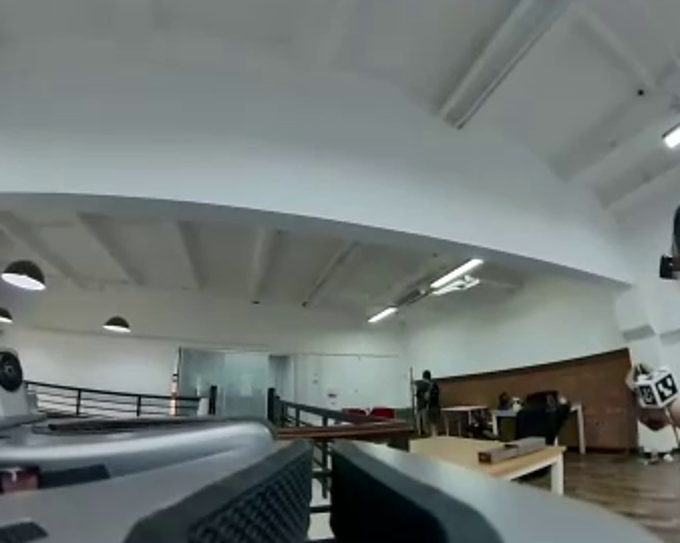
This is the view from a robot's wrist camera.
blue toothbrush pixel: No blue toothbrush in view.
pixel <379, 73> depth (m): 2.39
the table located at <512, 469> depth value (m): 1.30
